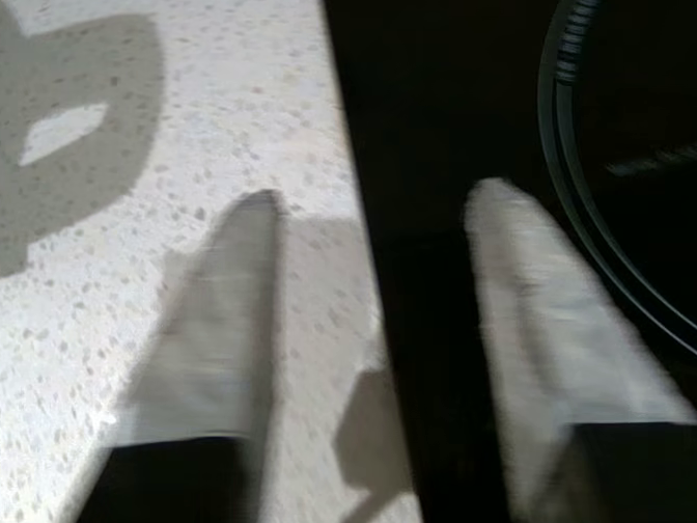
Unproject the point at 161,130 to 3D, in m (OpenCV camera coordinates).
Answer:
(-0.070, -0.049, 0.249)

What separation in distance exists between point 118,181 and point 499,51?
5.64 inches

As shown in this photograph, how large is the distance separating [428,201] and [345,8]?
8.3 cm

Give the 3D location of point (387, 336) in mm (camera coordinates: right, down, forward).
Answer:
(12, 23, 208)

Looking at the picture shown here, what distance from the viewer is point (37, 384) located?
229mm

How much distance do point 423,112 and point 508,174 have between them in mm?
36

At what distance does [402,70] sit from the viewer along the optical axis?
0.761 ft

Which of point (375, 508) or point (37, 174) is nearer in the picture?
point (375, 508)

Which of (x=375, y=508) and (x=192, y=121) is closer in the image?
(x=375, y=508)

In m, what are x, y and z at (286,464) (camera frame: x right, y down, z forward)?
(-0.019, 0.062, 0.205)

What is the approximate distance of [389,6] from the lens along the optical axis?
0.789ft

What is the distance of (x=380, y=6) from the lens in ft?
0.792

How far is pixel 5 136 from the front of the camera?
26.4 cm

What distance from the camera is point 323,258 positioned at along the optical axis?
0.724ft

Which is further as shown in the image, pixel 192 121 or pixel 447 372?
pixel 192 121

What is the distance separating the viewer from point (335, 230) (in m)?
0.223

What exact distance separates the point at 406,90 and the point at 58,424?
0.163m

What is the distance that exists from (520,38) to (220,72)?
0.109 meters

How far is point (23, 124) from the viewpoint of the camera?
0.263 meters

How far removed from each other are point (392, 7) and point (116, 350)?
0.154 meters

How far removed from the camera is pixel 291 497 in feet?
0.662
